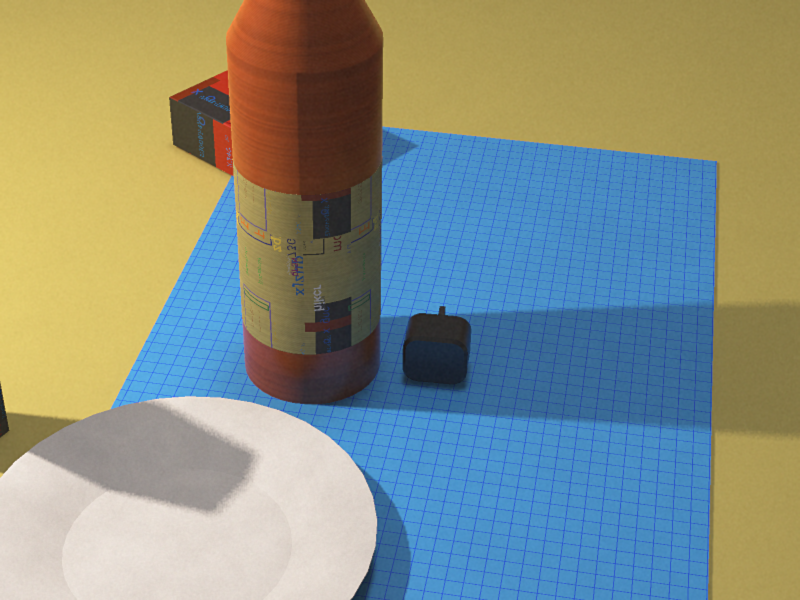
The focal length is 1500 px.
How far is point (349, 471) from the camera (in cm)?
86.6
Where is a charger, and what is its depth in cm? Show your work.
Position in the image: (436, 348)
Opposite edges: (433, 382), (440, 306)
Apparent span = √((440 − 433)² + (382 − 306)²) = 76 px
True span ≈ 5.2 cm
Distance from the camera = focal length × true span ÷ apparent span = 1500 × 5.2 ÷ 76 = 102.6 cm
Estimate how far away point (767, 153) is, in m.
1.205
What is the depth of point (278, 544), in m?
0.838
